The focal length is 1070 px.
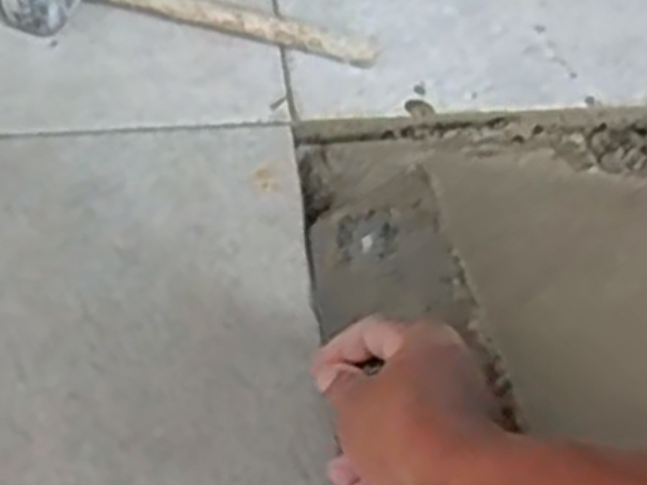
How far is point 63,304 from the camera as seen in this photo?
2.237 ft

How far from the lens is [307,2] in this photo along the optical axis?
90.4 centimetres

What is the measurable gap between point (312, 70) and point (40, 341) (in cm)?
31.9

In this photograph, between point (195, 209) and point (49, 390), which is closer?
point (49, 390)

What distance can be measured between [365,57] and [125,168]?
212mm

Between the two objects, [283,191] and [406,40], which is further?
[406,40]

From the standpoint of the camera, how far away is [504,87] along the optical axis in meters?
0.85

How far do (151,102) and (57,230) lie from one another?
144 mm

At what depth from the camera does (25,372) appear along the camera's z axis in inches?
25.41

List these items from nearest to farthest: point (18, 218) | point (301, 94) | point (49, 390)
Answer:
1. point (49, 390)
2. point (18, 218)
3. point (301, 94)

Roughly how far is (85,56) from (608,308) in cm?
43.6

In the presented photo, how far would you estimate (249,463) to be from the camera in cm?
61.3

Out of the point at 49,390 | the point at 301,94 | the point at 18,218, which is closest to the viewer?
the point at 49,390

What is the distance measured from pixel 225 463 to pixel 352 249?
167 mm

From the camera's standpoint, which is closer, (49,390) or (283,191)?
(49,390)

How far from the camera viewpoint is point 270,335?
26.59 inches

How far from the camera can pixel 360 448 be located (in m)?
0.49

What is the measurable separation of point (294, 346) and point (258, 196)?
0.422 feet

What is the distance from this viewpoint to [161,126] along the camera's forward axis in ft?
2.62

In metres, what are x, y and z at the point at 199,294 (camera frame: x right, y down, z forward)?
(-0.080, 0.034, 0.692)

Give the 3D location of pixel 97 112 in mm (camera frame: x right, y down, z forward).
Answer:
(-169, -98, 800)

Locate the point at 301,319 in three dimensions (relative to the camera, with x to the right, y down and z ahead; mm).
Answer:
(-14, 49, 685)

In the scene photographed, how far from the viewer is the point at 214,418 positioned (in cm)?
63.2
